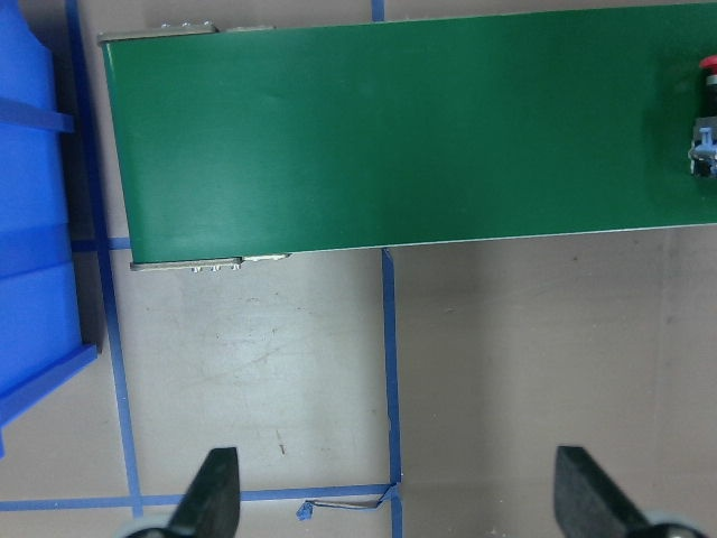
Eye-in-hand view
The estimated depth of point (351, 240) from the camera is 14.3 in.
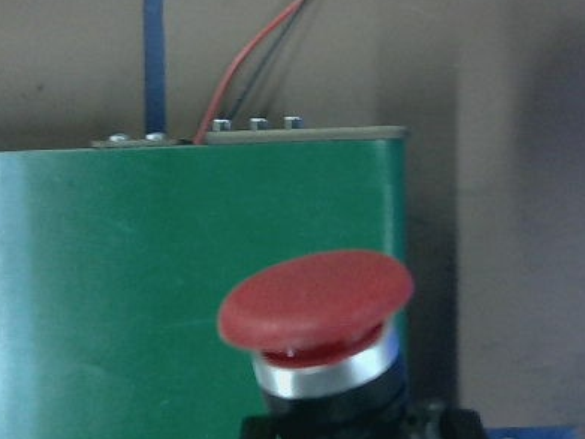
The estimated depth of point (180, 92) from the camera is 13.2 in.
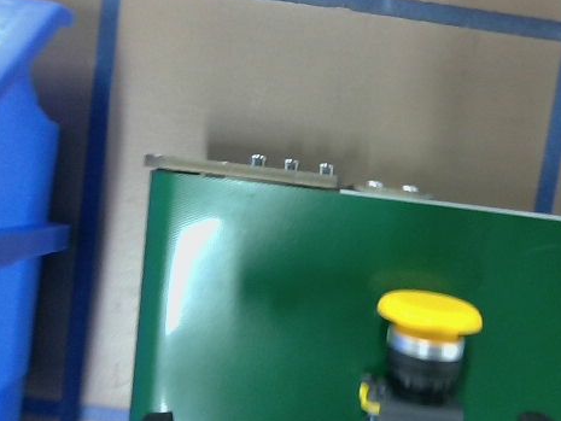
The estimated depth of point (112, 315) from the camera is 12.9 in.
